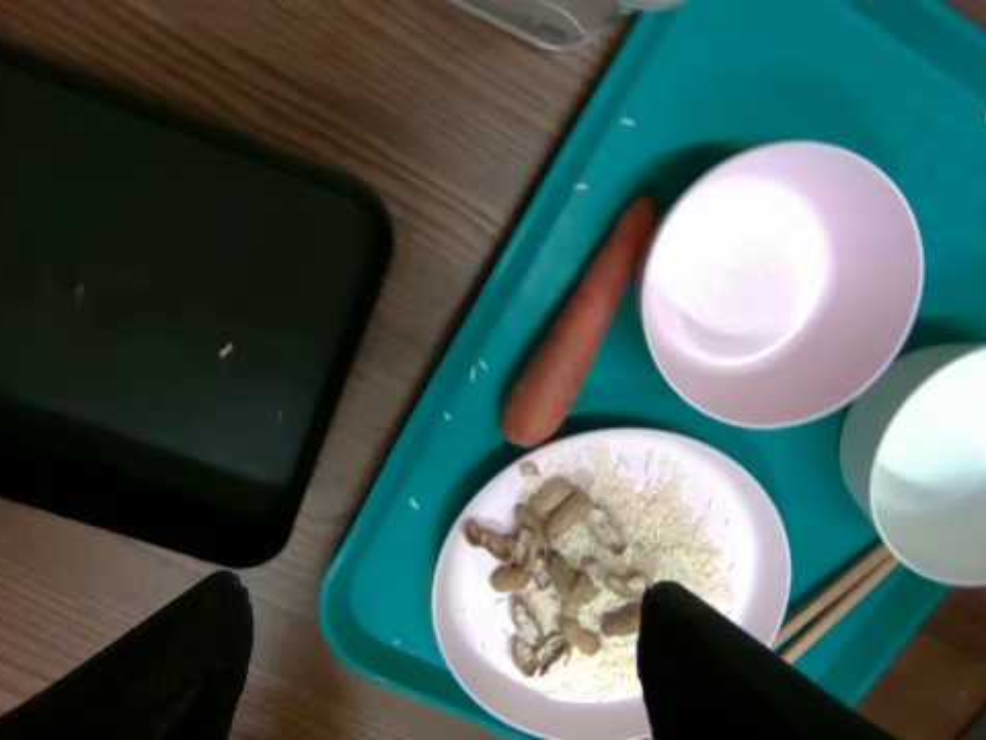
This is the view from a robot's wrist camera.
- Imagine wiping the image blank with a sideways stroke beginning at the right border. Does the teal tray at (871, 75) vanish ahead of the centre point?
- Yes.
- If you stood opposite the camera facing the lens, which side is the teal tray at (871, 75) on, right or left?
- Left.
- Would a small rightward step of the gripper, as seen by the wrist camera, shrink its side-to-side gap to the carrot?
- Yes.
